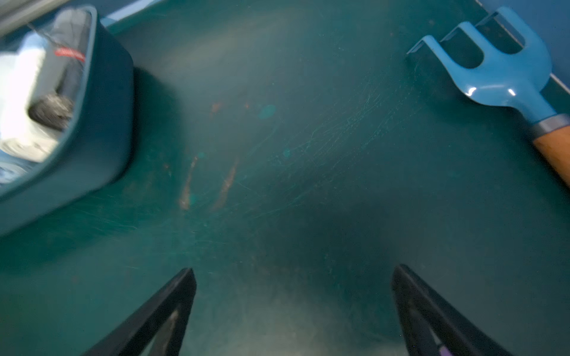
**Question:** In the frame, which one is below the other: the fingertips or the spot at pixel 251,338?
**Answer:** The spot at pixel 251,338

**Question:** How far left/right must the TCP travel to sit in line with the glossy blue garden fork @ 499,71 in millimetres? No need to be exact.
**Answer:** Right by 157 mm

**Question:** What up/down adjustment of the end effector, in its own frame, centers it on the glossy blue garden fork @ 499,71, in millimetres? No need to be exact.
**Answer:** Up by 83 mm

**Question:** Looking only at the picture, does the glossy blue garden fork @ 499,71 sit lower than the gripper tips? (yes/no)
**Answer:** No

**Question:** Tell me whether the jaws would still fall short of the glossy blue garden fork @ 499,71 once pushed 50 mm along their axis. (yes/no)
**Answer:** Yes

